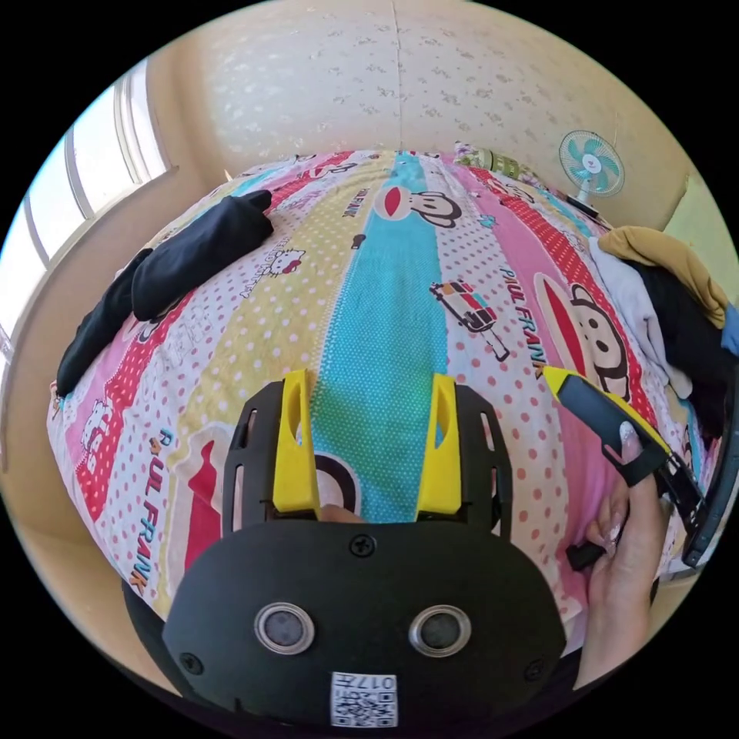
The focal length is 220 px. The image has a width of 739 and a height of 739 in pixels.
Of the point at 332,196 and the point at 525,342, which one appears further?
the point at 332,196

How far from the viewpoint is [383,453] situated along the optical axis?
0.465ft

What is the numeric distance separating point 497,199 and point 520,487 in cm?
69.8

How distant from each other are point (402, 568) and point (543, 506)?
0.502 ft

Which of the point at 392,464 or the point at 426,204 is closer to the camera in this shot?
the point at 392,464

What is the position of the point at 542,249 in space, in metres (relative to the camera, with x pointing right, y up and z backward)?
(0.313, 0.238, -0.287)

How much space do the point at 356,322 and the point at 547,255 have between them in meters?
0.379

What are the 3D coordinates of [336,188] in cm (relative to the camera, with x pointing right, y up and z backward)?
(-8.8, 44.2, -39.3)

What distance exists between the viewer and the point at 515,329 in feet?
0.648

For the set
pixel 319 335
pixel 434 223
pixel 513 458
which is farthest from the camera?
pixel 434 223

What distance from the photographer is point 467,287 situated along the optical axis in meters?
0.226

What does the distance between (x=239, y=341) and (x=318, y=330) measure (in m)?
0.081

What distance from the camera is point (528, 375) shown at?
17.2 centimetres

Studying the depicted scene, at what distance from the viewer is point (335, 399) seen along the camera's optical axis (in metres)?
0.160

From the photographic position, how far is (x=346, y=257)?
24.9 cm

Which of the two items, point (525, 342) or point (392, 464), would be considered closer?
point (392, 464)

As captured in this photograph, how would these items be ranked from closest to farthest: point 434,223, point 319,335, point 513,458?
1. point 513,458
2. point 319,335
3. point 434,223

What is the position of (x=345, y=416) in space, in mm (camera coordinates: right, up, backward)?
(-20, -28, -154)

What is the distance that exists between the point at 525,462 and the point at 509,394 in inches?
2.27

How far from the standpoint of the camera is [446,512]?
0.060m

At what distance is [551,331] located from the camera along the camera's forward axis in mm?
199

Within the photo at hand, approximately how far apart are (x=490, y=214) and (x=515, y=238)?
10.9 centimetres

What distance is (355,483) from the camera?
132 mm
